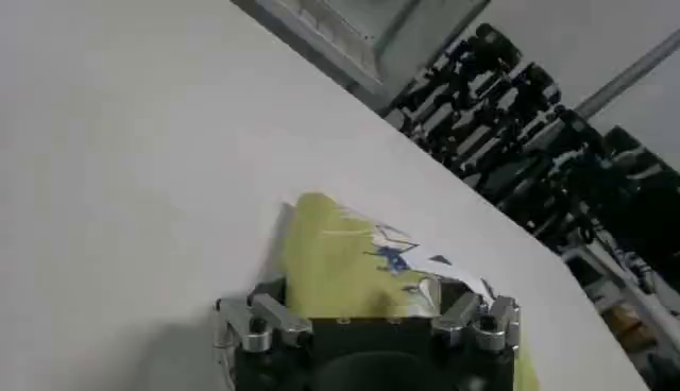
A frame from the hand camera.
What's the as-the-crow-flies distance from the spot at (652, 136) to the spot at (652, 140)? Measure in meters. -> 0.029 m
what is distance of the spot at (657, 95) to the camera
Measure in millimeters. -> 1699 mm
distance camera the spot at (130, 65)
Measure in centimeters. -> 26.8 cm
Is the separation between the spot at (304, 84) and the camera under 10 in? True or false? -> false
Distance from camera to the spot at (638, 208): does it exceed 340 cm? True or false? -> false
